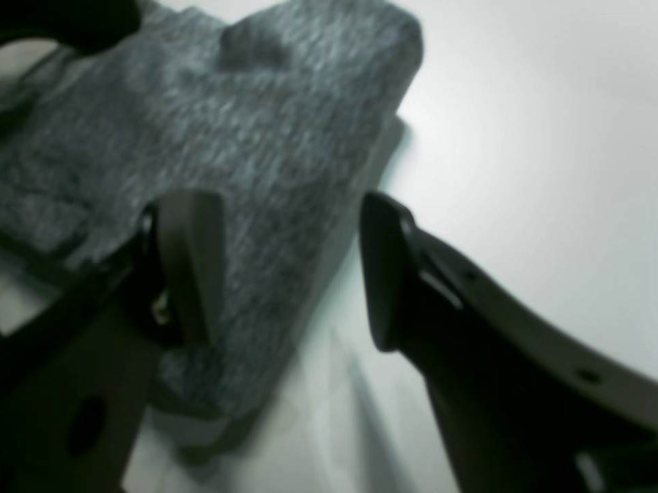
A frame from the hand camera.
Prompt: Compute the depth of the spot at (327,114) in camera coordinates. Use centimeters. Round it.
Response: 14 cm

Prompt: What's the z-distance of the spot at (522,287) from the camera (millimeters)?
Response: 162 mm

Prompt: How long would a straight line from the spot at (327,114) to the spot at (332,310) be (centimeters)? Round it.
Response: 8 cm

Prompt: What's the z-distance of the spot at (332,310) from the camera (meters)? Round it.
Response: 0.17 m

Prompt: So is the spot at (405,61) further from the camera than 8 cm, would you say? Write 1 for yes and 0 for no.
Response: 1

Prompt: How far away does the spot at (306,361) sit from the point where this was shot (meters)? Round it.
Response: 0.16 m

